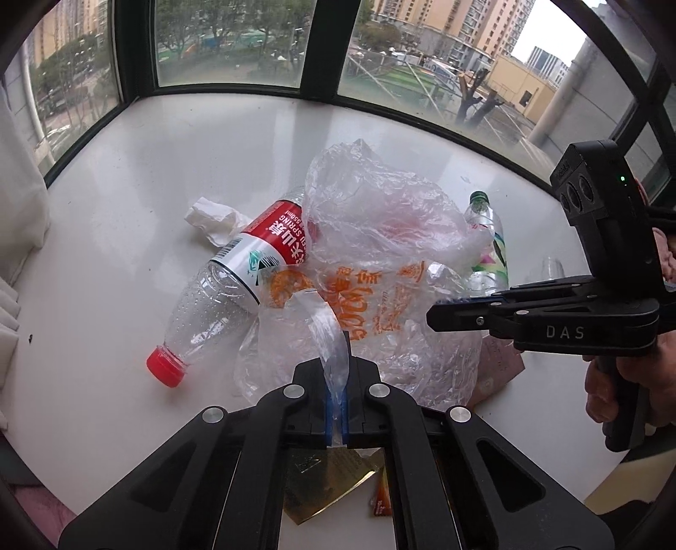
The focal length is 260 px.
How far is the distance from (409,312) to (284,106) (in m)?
0.479

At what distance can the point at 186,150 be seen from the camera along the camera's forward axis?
1.081 ft

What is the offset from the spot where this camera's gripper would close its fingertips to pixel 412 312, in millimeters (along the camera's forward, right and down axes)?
(41, 53, -9)

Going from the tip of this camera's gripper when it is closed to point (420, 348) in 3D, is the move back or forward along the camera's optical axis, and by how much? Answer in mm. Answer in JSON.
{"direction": "forward", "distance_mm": 32}

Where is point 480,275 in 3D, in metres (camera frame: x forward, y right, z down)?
(0.242, 0.150, 0.000)

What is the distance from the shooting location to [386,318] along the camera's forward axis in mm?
177

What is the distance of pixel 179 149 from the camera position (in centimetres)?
32.8

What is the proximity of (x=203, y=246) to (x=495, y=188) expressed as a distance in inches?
21.31

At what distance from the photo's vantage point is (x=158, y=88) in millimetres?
417

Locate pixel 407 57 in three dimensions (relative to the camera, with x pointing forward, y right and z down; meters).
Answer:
(0.377, 0.145, -0.442)

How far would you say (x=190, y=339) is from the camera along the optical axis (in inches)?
6.66

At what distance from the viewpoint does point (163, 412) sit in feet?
0.542

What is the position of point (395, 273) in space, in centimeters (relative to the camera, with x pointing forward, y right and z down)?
(17.9, 4.1, -0.1)

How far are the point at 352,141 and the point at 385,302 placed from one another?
0.339m

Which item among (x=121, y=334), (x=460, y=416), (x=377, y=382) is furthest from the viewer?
(x=121, y=334)

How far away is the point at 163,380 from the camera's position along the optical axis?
0.492 ft

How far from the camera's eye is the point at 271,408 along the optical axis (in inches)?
2.75

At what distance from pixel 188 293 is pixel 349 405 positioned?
15.5cm

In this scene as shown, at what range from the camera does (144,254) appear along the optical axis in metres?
0.233

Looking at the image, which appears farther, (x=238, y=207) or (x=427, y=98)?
(x=427, y=98)

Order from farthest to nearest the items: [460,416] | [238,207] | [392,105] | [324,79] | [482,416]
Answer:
[392,105] → [324,79] → [238,207] → [482,416] → [460,416]

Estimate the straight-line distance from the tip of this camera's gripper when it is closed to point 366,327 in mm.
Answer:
54

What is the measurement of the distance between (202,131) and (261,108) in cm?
13.5

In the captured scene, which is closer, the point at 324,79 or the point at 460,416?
the point at 460,416

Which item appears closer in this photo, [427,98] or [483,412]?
[483,412]

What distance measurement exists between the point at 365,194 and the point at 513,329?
17.5 centimetres

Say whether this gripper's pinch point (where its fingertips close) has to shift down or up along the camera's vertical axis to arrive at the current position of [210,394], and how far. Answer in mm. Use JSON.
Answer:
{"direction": "down", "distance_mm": 66}
